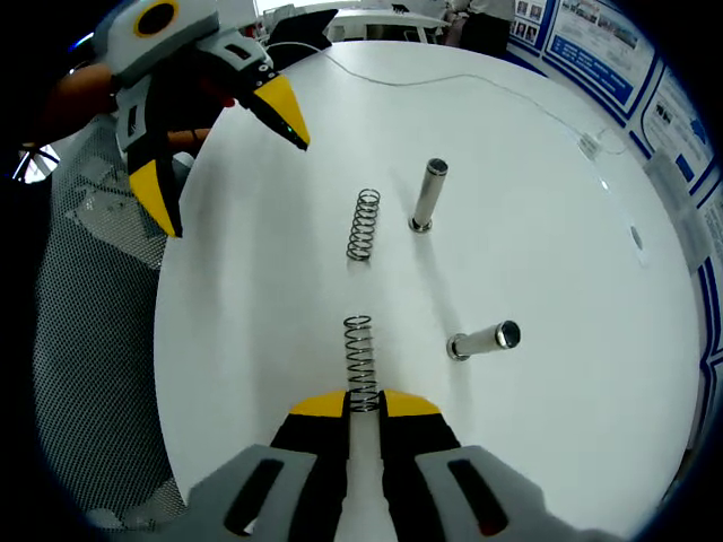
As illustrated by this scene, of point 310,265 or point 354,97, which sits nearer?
point 310,265

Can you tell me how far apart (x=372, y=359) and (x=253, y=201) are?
15.3 cm

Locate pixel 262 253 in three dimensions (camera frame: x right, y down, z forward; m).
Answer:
(-0.073, -0.019, 0.157)

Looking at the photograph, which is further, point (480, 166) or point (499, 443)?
point (480, 166)

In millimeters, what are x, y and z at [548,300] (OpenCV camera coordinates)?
(138, 16, 142)

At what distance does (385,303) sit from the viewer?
144mm

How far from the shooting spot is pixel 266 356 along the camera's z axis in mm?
132

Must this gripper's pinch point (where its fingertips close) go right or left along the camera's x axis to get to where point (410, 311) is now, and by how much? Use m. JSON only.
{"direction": "right", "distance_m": 0.023}

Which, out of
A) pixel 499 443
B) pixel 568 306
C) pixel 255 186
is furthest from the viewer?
pixel 255 186

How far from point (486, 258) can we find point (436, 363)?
82mm

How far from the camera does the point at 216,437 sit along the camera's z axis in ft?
0.36

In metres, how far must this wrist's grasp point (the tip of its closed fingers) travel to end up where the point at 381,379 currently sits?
0.007

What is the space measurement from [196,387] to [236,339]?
0.169 feet

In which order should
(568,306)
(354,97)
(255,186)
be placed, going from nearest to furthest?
1. (568,306)
2. (255,186)
3. (354,97)

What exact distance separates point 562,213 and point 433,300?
17.7cm

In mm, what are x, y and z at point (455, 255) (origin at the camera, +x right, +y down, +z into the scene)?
(62, -17, 155)

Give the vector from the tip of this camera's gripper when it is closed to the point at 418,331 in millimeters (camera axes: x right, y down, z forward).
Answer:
(27, -31, 12)

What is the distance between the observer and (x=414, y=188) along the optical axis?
0.18m

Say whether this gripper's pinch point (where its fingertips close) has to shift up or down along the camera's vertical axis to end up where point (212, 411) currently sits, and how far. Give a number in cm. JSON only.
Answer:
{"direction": "down", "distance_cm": 2.6}

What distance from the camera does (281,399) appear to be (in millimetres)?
123

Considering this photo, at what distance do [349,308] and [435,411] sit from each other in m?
0.08

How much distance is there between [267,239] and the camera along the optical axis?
0.528 ft

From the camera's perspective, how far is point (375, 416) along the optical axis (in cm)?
11.9

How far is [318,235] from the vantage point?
0.16 m

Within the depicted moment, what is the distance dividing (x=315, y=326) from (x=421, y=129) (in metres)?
0.22

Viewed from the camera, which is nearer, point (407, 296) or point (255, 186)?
point (407, 296)

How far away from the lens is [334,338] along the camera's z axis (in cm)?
13.6
